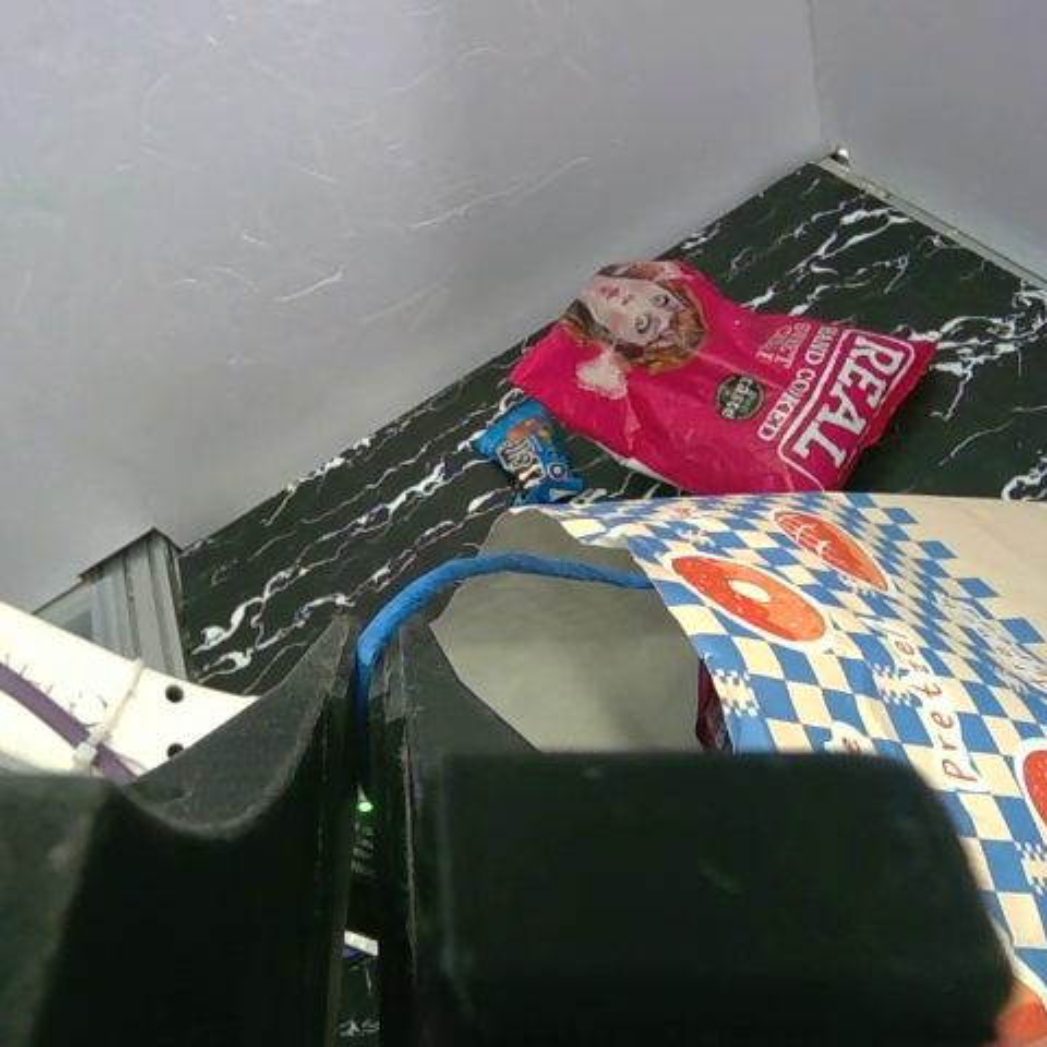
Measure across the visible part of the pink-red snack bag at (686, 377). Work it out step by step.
Physical size ≈ 22.6 cm
Opposite edges: (549, 334), (875, 437)
Size in the image = √((875 − 549)² + (437 − 334)²) = 342 px
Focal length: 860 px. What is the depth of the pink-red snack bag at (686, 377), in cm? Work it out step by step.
Distance from the camera = focal length × physical size / size in the image = 860 × 22.6 / 342 = 56.8 cm
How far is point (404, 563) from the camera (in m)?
0.704
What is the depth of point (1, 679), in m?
0.293
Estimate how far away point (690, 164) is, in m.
0.767
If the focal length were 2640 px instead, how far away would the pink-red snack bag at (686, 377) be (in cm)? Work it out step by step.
Distance from the camera = focal length × physical size / size in the image = 2640 × 22.6 / 342 = 174.5 cm
